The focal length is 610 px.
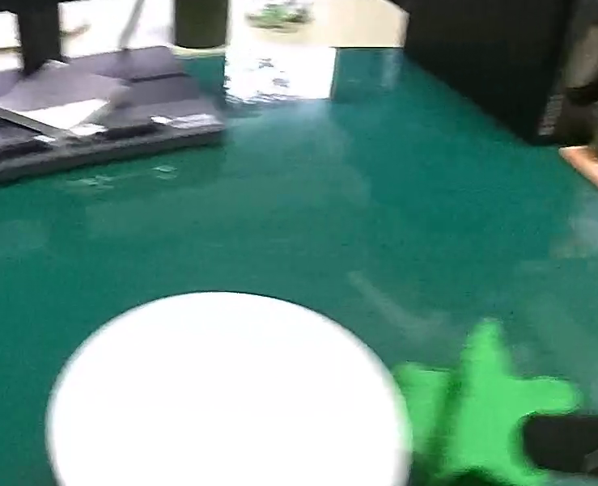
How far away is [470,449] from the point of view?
0.21m

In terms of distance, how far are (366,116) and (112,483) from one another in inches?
15.56

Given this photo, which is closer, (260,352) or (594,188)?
(260,352)

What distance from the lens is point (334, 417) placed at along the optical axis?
0.615 ft

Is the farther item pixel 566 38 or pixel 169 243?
pixel 566 38

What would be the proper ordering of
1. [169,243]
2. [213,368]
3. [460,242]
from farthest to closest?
[460,242] > [169,243] > [213,368]

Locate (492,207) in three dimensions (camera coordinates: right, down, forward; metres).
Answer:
(0.138, -0.029, 0.415)

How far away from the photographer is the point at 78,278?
0.995 feet

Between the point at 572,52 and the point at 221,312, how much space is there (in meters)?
0.41

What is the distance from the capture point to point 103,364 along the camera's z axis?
19.1 centimetres

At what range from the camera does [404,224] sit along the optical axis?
381 millimetres

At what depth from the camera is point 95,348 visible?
19.6cm

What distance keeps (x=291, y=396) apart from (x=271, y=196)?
20.6cm

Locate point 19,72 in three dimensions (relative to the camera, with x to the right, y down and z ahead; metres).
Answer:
(-0.225, -0.153, 0.455)

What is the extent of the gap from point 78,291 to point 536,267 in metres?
0.28

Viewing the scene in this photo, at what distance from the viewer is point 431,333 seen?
1.012 feet

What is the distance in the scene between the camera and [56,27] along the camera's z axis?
0.43 meters

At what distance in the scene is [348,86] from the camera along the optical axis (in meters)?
0.54

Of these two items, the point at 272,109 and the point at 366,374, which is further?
the point at 272,109

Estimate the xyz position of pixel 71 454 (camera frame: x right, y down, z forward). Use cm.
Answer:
(-6.8, 6.3, 16.3)

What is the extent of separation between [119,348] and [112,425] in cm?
3.2

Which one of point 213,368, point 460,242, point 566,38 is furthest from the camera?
point 566,38

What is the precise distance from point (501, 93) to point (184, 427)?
45.8 cm
